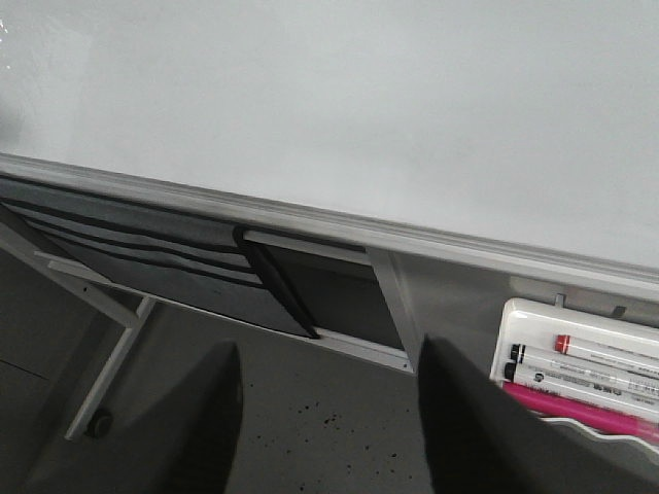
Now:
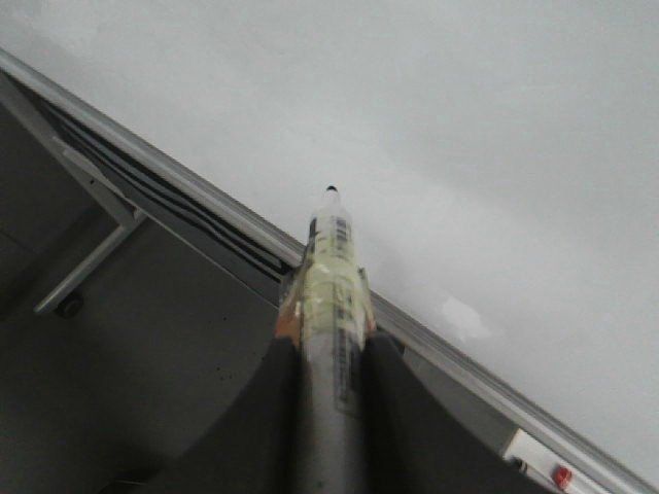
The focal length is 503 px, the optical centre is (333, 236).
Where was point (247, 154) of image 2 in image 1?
[152, 128]
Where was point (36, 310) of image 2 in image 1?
[67, 437]
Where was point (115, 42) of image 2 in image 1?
[22, 85]
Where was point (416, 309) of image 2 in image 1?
[336, 199]
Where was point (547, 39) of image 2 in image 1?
out of view
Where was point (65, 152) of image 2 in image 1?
[50, 264]
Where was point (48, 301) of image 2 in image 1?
[76, 422]
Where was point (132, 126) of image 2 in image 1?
[59, 156]
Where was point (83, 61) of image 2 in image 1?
[5, 117]
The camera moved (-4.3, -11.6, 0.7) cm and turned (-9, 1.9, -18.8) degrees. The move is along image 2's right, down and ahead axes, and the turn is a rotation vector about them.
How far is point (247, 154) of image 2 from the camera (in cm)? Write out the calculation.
Same point in image 1: (152, 128)
Lens distortion: small
With the camera's turn undone = (152, 128) rotated by (9, -1.9, 18.8) degrees = (183, -19)
Shift in y = -19 - 154 = -173 px
Pixels from centre = -19 - 236 = -255 px
Depth = (focal length * move down - pixels from centre * move ahead) / shift = (503 * (-11.6) - (-255) * 0.7) / (-173) = (-5834.8 - (-178.5)) / (-173) = -5656.3 / (-173) = 32.7 cm
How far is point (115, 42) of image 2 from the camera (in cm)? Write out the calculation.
Same point in image 1: (22, 85)
Lens distortion: small
With the camera's turn undone = (22, 85) rotated by (9, -1.9, 18.8) degrees = (59, -117)
Shift in y = -117 - 42 = -159 px
Pixels from centre = -117 - 236 = -353 px
Depth = (focal length * move down - pixels from centre * move ahead) / shift = (503 * (-11.6) - (-353) * 0.7) / (-159) = (-5834.8 - (-247.1)) / (-159) = -5587.7 / (-159) = 35.1 cm
